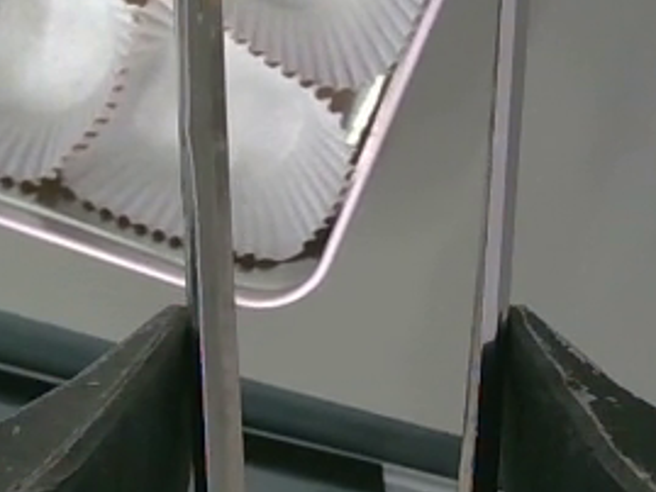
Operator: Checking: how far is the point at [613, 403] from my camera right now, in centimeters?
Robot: Approximately 10.3 centimeters
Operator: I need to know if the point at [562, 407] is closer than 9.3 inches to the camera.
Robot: Yes
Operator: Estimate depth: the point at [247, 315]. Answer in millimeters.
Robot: Approximately 319 millimeters
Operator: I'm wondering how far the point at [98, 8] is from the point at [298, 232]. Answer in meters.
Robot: Approximately 0.083 meters
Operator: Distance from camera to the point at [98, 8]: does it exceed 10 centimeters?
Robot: Yes
